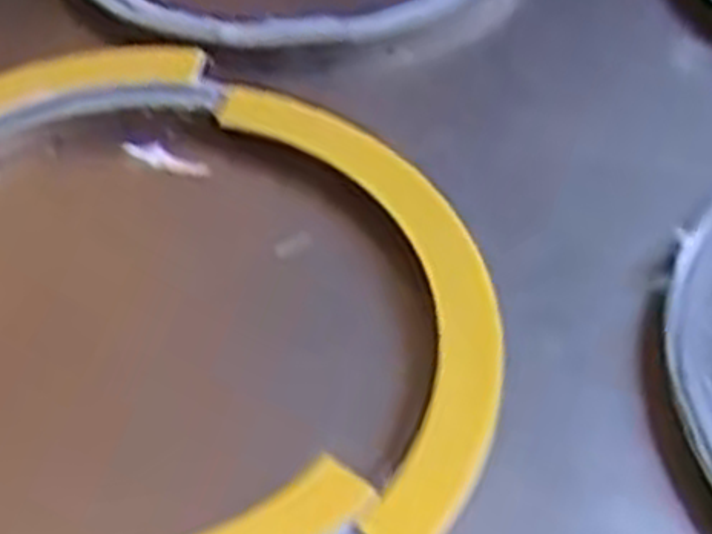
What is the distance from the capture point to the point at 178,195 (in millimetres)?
636

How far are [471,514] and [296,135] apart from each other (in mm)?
225

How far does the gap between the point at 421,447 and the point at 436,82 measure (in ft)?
0.842

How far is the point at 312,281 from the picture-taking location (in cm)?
60.7

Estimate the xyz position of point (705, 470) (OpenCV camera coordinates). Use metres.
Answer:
(0.147, 0.086, 0.520)

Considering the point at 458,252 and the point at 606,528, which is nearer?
the point at 606,528

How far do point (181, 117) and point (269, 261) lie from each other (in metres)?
0.102

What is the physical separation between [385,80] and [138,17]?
15.6 cm

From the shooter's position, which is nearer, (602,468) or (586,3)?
(602,468)

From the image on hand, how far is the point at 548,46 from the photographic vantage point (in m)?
0.704

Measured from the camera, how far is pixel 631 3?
0.751 meters

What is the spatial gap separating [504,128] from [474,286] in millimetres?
130

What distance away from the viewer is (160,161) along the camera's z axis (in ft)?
2.112

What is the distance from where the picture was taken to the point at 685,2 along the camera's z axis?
757mm

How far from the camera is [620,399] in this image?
0.557 metres

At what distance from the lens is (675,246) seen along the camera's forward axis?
1.978ft

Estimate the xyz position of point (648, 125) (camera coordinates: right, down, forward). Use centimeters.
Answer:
(15.7, -7.7, 66.5)

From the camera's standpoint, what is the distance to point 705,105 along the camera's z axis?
67.5 cm

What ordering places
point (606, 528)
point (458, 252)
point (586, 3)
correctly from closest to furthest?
point (606, 528)
point (458, 252)
point (586, 3)

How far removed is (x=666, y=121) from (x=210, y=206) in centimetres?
25.1

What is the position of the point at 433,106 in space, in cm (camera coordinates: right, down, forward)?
(4.2, -8.9, 67.1)

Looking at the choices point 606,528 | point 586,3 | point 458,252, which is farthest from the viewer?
point 586,3
